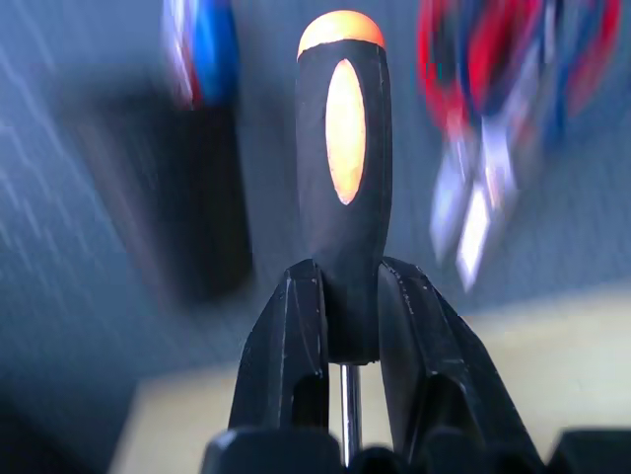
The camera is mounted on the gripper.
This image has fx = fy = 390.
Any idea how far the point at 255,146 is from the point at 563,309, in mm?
303mm.

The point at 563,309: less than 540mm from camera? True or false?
True.

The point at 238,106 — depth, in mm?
233mm.

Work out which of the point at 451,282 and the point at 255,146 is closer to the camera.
The point at 255,146.

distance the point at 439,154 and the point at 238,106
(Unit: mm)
133mm.

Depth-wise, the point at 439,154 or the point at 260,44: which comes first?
The point at 260,44.

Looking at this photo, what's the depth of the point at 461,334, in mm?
72mm.

